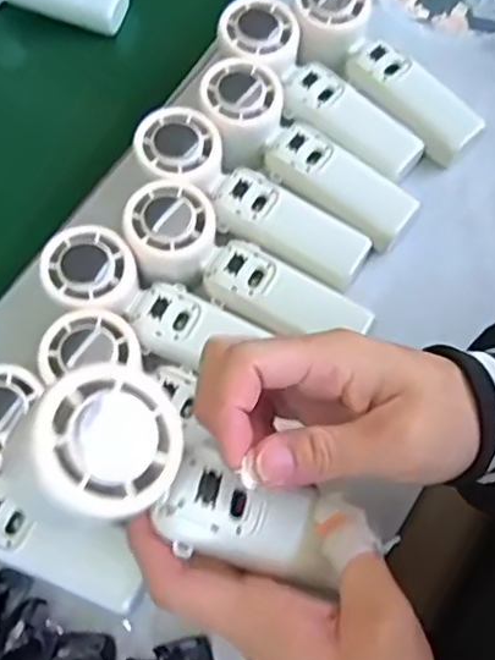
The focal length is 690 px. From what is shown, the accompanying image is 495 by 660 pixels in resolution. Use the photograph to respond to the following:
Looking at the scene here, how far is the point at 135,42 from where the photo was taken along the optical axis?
1.072m

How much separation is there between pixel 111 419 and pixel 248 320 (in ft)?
0.626

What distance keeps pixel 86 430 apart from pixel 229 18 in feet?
1.169

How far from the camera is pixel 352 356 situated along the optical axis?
0.267 metres

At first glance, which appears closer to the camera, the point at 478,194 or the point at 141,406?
the point at 141,406

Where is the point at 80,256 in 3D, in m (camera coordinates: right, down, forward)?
(-0.100, -0.043, 0.423)

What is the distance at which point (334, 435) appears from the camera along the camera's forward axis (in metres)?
0.267

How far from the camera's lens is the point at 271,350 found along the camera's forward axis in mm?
267

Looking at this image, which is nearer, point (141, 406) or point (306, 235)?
point (141, 406)

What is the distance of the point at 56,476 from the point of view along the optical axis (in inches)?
9.32

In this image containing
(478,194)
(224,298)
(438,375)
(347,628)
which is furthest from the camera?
(478,194)

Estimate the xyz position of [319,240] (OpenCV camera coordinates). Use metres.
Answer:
(0.047, -0.058, 0.453)

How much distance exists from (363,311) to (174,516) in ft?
0.692

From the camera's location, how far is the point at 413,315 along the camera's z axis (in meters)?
0.436

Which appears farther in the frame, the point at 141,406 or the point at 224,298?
the point at 224,298

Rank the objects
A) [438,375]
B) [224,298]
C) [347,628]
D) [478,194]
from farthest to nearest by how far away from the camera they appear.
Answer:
[478,194], [224,298], [438,375], [347,628]

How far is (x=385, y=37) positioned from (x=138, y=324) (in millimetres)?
280

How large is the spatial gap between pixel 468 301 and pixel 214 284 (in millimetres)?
163

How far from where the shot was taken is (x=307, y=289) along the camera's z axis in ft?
1.434

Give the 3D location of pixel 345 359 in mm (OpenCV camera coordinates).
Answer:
(38, 12, 267)

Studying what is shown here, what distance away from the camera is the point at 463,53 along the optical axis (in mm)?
519

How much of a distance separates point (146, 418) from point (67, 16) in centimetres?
45.5

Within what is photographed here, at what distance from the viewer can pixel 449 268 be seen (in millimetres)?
453
